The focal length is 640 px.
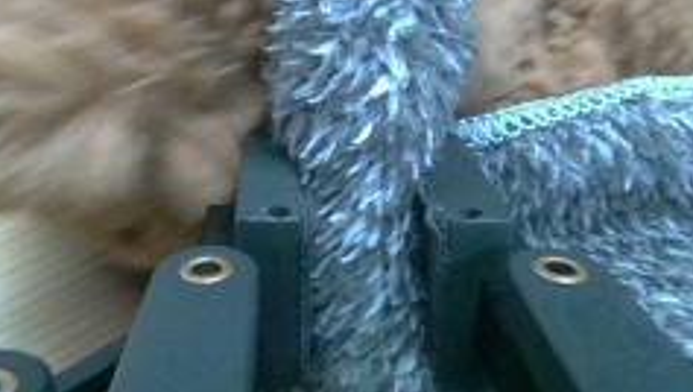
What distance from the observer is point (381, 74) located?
0.307 ft

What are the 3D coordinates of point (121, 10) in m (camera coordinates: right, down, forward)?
(-0.036, -0.030, 0.099)

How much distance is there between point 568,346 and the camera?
0.212 ft

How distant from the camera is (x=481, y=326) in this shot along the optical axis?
84mm

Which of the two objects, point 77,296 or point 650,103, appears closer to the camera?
point 650,103

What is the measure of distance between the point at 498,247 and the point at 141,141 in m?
0.058

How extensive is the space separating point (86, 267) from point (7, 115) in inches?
2.97

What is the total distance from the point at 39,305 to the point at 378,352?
0.351 feet

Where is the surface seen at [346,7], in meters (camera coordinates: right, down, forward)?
(0.000, -0.029, 0.096)

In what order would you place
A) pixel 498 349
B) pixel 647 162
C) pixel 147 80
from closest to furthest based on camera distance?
pixel 498 349 < pixel 147 80 < pixel 647 162

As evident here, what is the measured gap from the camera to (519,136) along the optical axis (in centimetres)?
12.2

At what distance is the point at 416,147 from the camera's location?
0.309 ft

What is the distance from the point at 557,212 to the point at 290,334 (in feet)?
0.191

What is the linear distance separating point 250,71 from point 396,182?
0.032 metres

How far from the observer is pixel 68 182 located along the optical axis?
0.098m

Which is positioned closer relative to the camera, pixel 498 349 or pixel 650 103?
pixel 498 349

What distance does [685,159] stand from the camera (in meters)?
0.122

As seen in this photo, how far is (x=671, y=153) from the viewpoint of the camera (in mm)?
122

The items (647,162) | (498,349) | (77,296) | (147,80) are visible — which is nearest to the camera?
(498,349)

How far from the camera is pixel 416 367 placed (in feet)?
0.279

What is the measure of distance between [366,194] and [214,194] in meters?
0.027

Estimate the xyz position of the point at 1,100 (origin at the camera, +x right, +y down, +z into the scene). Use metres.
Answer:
(-0.054, -0.015, 0.095)

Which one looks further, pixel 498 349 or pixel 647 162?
pixel 647 162
